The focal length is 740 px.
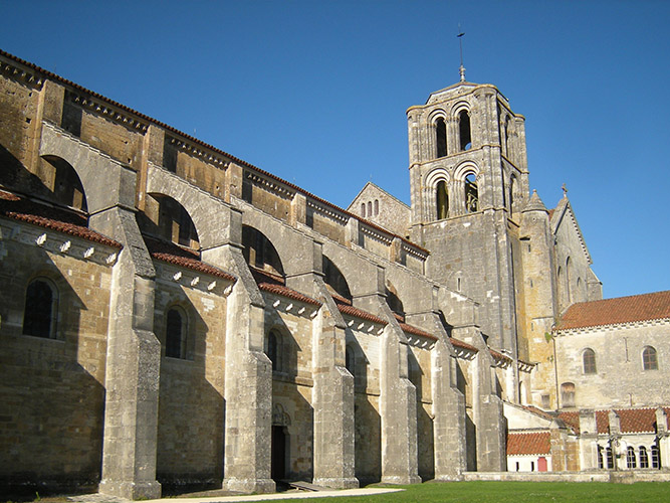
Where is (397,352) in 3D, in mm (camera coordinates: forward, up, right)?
(31474, -4307, 2657)

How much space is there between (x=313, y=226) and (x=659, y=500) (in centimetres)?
2297

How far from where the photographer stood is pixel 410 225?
166ft

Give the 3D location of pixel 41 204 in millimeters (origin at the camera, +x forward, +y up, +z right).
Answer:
(23898, 1518, -9534)

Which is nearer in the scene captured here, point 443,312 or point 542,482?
point 542,482

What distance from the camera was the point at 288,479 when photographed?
26.4 metres

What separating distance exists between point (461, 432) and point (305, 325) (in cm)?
1079

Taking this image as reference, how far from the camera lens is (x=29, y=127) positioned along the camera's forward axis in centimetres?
2520

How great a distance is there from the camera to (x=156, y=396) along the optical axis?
20214 millimetres

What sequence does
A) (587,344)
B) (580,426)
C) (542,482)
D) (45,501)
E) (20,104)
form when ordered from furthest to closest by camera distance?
1. (587,344)
2. (580,426)
3. (542,482)
4. (20,104)
5. (45,501)

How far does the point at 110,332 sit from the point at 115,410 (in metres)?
2.27

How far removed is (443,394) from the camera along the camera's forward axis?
34883 mm

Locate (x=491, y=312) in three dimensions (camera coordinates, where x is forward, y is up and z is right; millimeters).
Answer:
(46012, -3786, 9763)

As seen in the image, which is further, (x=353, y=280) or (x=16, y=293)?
(x=353, y=280)

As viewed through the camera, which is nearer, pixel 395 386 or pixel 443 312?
pixel 395 386

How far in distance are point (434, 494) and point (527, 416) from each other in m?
19.5

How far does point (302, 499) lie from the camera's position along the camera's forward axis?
19.7m

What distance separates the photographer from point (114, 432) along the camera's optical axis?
20049 mm

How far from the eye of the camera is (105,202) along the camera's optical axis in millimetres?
22511

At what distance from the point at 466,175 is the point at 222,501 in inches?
1401

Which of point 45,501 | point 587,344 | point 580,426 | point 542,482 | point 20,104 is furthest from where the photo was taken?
point 587,344

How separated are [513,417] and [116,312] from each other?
26436 mm

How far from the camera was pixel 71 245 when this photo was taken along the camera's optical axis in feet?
68.1
